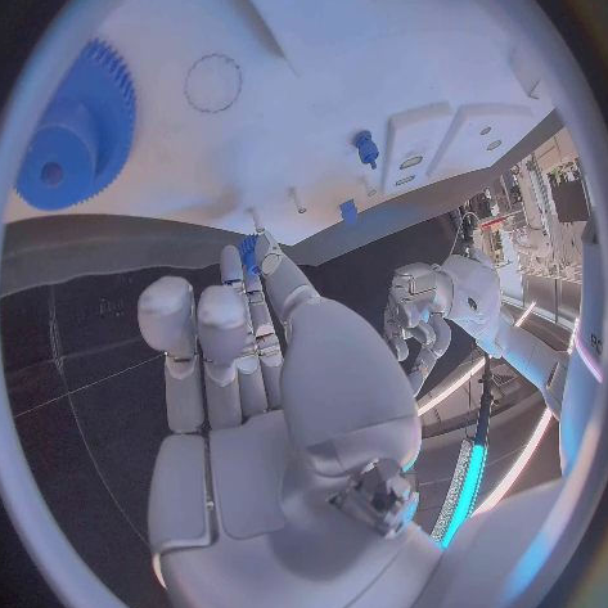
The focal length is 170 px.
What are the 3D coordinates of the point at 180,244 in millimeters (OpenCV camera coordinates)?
(-145, -57, 171)

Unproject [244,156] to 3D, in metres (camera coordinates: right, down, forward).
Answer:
(-0.039, -0.080, 0.097)

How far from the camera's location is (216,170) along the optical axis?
0.097 meters

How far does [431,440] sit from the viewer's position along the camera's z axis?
204.4 cm

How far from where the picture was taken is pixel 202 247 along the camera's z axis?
203 mm

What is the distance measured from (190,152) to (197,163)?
0.034 feet

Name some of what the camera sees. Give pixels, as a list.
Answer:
- toothed blue gear [76, 140]

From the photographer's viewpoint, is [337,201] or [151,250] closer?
[151,250]

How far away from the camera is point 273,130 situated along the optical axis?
8.6 cm

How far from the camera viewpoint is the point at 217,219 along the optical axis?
0.155m

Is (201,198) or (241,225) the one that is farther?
(241,225)

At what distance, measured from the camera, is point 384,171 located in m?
0.162

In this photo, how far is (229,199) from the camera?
13.6 centimetres

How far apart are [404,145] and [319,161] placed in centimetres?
7.9

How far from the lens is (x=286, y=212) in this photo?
0.205 meters

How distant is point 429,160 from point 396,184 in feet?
0.177

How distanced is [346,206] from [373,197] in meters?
0.048

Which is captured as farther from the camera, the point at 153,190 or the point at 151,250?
the point at 151,250
